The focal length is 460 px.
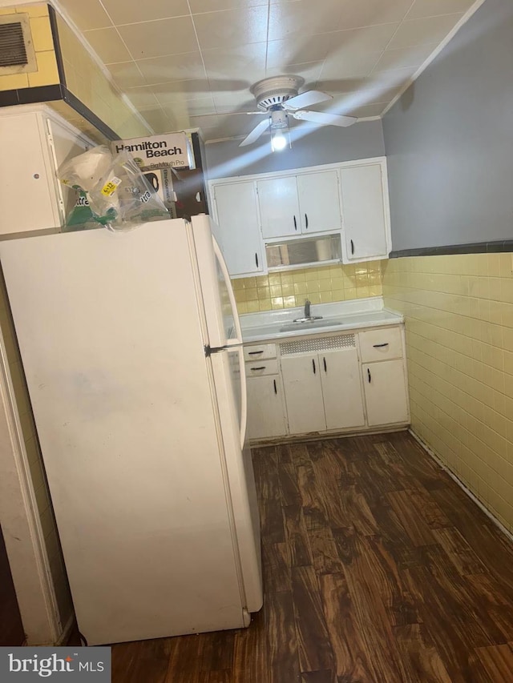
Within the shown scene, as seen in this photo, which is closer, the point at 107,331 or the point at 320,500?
the point at 107,331

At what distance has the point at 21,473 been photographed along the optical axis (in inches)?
71.0

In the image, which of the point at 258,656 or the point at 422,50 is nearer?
the point at 258,656

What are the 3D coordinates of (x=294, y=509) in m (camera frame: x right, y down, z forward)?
(0.23, 1.00, 2.74)

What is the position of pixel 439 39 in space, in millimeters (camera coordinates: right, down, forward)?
(970, -1600, 2438)

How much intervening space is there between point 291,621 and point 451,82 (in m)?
2.72

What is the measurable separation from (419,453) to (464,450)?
0.60 meters

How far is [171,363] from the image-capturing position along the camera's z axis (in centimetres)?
175

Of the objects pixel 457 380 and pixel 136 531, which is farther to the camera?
pixel 457 380

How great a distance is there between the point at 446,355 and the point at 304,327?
4.38ft

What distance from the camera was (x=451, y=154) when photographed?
251 cm

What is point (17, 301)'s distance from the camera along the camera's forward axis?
173cm

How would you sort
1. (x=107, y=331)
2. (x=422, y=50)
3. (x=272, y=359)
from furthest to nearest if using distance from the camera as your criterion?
(x=272, y=359) → (x=422, y=50) → (x=107, y=331)

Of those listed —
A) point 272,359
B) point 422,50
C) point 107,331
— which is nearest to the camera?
point 107,331

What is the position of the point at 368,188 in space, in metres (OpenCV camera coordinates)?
(0.90, -1.24, 3.71)

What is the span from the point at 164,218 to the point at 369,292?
2.63m

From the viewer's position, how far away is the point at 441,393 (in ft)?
9.69

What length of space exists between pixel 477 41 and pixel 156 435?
229cm

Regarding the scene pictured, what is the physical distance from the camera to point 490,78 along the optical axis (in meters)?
2.06

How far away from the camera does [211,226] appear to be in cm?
179

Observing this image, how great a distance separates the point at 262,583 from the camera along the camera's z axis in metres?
2.11

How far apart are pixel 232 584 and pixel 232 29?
244 centimetres

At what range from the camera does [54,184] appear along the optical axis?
1.81m
